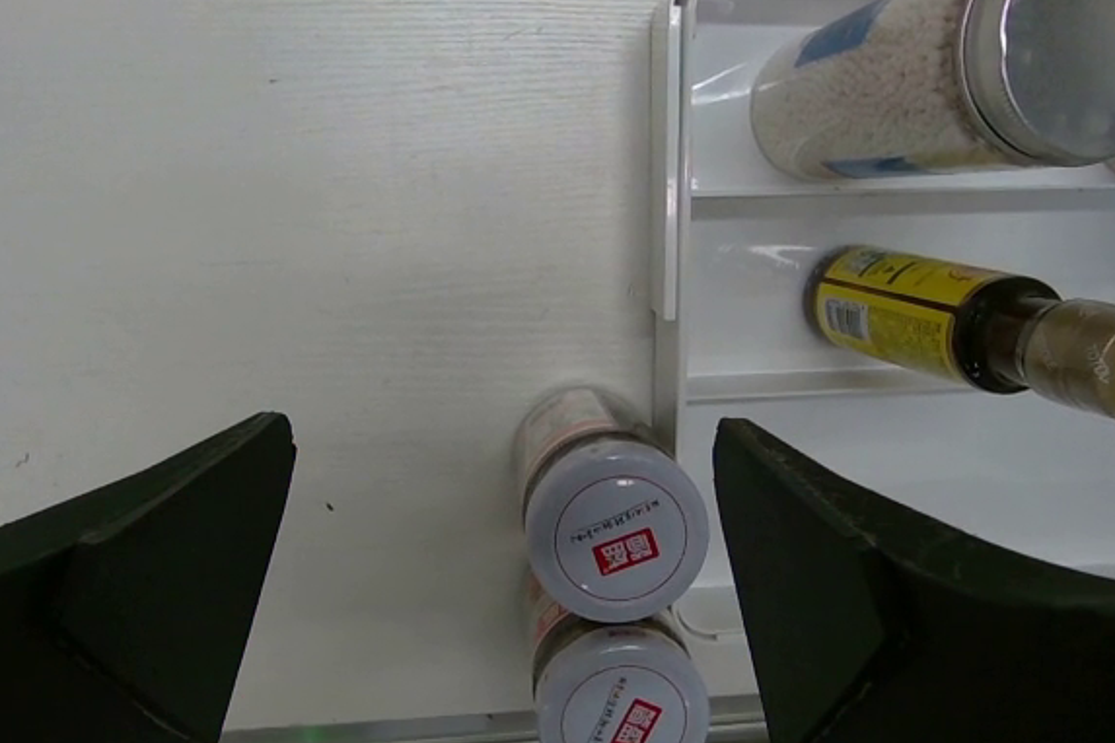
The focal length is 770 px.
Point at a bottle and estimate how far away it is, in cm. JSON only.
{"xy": [615, 524], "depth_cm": 25.1}
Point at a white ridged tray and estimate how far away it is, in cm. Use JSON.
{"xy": [1049, 481], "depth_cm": 35.7}
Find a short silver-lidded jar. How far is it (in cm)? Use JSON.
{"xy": [1018, 57], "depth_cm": 17.0}
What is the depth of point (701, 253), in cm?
32.7
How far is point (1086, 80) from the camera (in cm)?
17.1
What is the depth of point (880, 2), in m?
0.232
